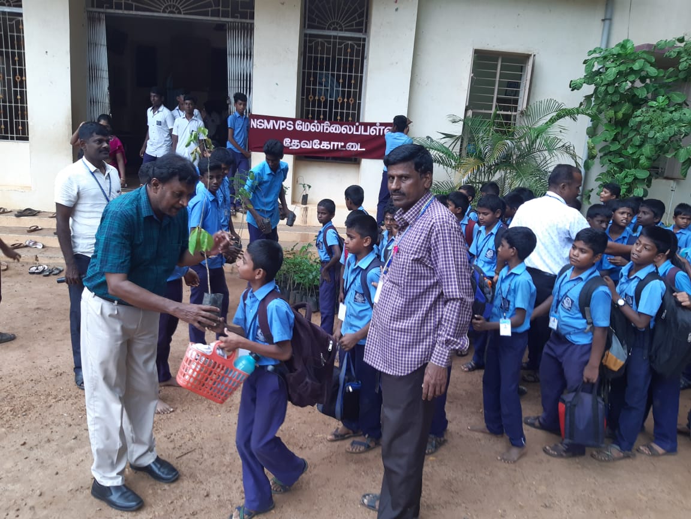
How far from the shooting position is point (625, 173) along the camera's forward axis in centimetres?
797

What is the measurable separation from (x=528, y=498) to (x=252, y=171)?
4110mm

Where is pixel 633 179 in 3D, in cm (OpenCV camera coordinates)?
(431, -120, 794)

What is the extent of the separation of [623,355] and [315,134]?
20.8ft

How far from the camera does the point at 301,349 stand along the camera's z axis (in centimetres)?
286

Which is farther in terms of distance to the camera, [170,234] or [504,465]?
[504,465]

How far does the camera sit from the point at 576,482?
336 cm

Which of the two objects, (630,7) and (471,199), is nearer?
(471,199)

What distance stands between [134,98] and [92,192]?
10.3 metres

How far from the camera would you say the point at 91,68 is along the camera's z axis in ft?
29.4

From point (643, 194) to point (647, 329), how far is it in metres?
5.09

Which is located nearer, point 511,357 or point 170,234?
point 170,234

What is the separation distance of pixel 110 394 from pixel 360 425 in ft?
5.30

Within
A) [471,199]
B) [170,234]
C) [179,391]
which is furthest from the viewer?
[471,199]

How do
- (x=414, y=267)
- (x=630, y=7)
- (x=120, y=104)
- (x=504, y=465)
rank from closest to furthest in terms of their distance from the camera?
(x=414, y=267) < (x=504, y=465) < (x=630, y=7) < (x=120, y=104)

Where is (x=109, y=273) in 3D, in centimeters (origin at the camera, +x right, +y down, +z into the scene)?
(-118, 7, 265)

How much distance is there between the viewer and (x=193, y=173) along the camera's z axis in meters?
2.74

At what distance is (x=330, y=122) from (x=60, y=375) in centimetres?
570

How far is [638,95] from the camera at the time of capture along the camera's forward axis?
779cm

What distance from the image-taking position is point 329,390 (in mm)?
3100

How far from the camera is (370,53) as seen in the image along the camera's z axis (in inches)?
332

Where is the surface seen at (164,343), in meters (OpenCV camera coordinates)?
(-1.43, 0.66, 4.17)

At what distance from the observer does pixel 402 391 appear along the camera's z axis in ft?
8.39
